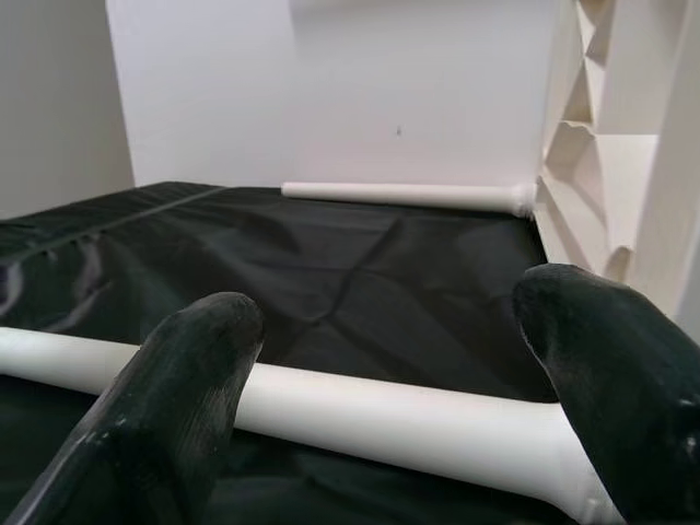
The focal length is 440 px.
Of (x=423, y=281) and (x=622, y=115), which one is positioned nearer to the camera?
(x=622, y=115)

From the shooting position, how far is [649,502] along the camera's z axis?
0.06m

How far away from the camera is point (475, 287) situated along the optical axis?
0.34 metres

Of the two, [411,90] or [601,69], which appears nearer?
[601,69]

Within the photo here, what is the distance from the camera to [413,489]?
0.509 feet

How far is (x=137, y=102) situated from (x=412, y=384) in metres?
0.75

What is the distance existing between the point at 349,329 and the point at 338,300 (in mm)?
44

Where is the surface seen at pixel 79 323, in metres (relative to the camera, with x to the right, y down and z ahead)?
(-0.163, 0.038, 0.261)

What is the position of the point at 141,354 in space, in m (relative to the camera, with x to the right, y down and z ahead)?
(-0.033, 0.015, 0.069)

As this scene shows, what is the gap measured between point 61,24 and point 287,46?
478 mm

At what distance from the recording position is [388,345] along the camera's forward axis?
0.25 m

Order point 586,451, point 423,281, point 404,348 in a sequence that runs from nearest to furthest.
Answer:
1. point 586,451
2. point 404,348
3. point 423,281

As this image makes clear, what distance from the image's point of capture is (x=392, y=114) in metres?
0.61

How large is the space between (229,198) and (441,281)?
42.2 cm

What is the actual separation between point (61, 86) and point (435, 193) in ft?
2.43

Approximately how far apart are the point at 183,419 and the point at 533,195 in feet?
1.77

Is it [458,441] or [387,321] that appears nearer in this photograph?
[458,441]

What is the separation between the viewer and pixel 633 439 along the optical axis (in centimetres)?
6.3

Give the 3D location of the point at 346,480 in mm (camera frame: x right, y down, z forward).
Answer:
(-2, 80, 158)

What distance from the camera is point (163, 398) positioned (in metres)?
0.06

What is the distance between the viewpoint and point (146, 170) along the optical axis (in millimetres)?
773

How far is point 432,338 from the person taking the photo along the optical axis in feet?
0.85

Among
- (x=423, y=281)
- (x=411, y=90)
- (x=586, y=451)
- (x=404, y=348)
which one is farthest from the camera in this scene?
(x=411, y=90)
